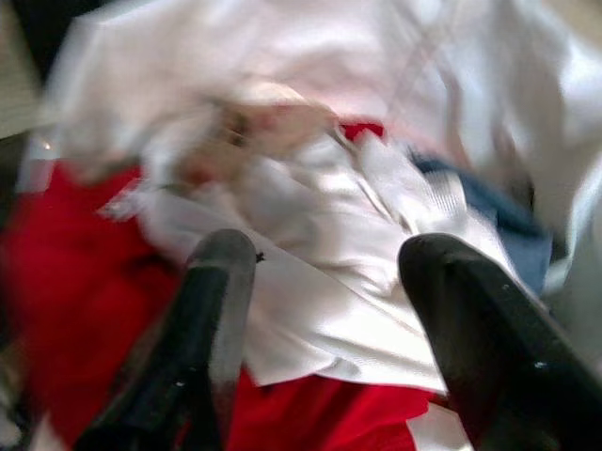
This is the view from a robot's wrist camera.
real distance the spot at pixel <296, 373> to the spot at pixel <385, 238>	69 millimeters
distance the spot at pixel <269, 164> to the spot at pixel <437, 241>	144 millimeters
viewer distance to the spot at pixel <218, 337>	64 millimeters
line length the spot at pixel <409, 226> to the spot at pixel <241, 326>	128 millimeters
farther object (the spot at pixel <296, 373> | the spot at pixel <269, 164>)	the spot at pixel <269, 164>
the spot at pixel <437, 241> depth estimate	88 millimeters
